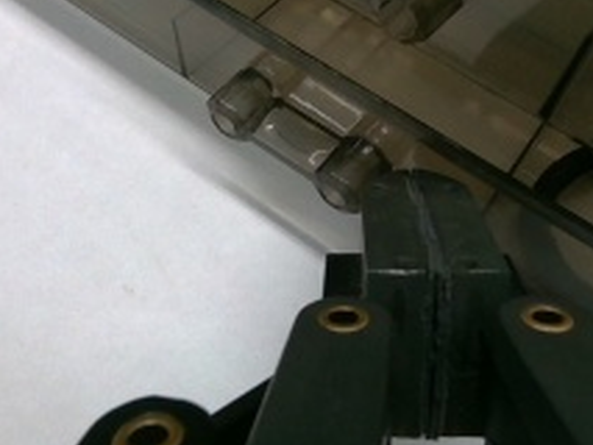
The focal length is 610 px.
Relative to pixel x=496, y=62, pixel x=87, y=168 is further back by four centimetres.
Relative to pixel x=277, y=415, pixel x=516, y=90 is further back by three centimetres.
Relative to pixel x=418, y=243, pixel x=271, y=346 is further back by four centimetres.
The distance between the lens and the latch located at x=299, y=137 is ten centimetres.
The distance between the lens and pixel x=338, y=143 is ten centimetres.
